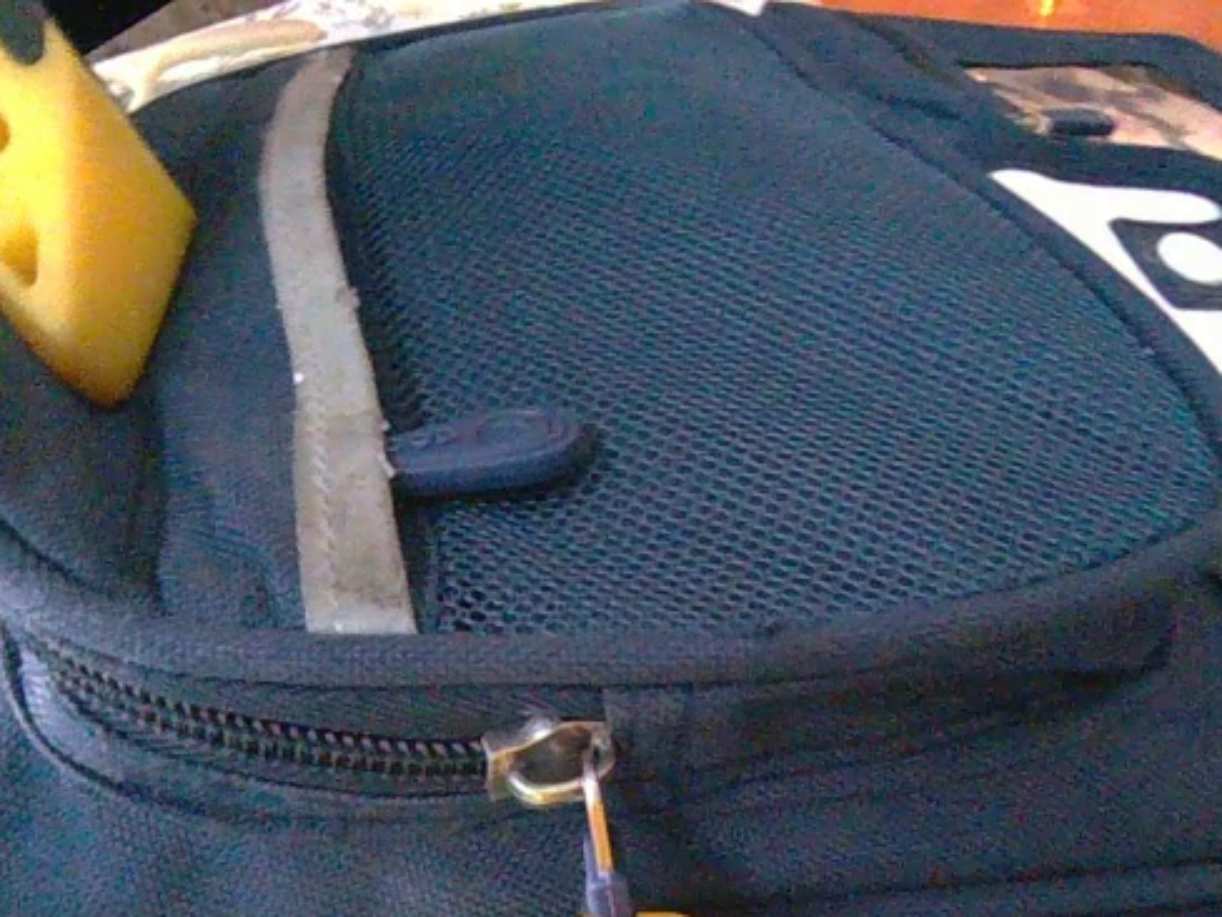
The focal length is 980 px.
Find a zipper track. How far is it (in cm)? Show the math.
Location: (123, 707)
Opposite edges: (54, 682), (485, 776)
Size in the image = sqrt((485 - 54)^2 + (776 - 682)^2) = 441 px
True size: about 4.4 cm
Depth = focal length * true size / size in the image = 980 * 4.4 / 441 = 9.8 cm
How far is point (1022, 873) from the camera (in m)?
0.106
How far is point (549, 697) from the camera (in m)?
0.091
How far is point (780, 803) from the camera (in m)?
0.102
